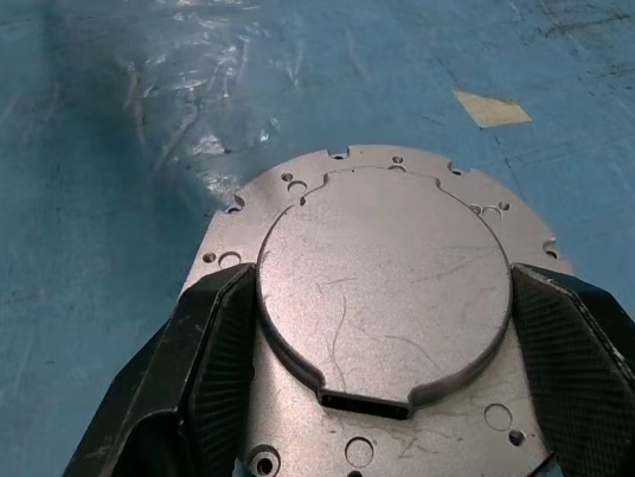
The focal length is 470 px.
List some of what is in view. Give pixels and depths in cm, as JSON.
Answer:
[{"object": "lid", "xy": [383, 286], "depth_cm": 9.2}]

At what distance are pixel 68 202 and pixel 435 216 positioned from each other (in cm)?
14.5

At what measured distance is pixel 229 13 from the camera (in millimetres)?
252

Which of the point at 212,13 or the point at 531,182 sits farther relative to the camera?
the point at 212,13

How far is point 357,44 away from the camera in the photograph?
23.1 cm

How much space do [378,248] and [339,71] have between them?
0.145 meters

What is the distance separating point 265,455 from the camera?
8.1 centimetres

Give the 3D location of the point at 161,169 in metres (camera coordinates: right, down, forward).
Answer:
(-0.062, -0.028, 0.188)

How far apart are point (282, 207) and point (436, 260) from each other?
0.039 m

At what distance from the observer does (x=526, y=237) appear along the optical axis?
10.8 centimetres

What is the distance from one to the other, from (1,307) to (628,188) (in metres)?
0.224

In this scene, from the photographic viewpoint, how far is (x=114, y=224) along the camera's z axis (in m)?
0.173

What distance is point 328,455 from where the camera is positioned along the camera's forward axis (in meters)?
0.078

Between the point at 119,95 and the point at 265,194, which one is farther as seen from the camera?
the point at 119,95

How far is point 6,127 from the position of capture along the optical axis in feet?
0.691

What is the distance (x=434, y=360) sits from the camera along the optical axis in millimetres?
82

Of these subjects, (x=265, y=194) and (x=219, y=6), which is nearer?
(x=265, y=194)

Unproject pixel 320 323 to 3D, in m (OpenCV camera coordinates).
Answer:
(0.001, 0.016, 0.087)
